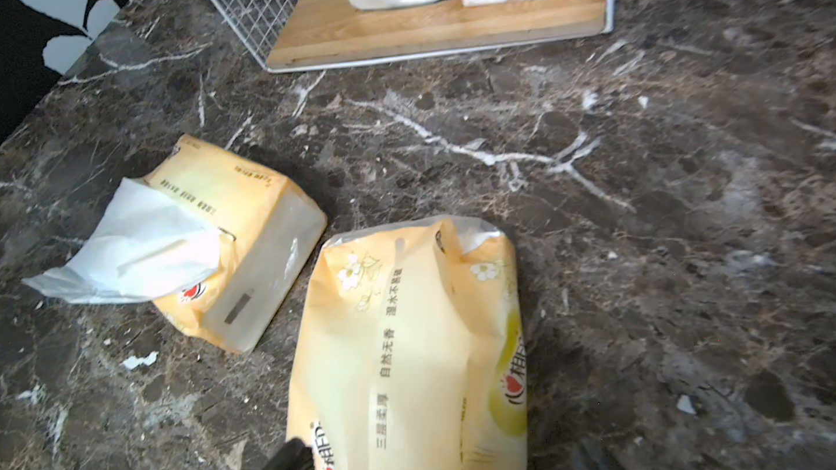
* **fingertips nearer the pale yellow tissue pack located at (408, 378) or the white tissue sheet located at (152, 247):** the pale yellow tissue pack
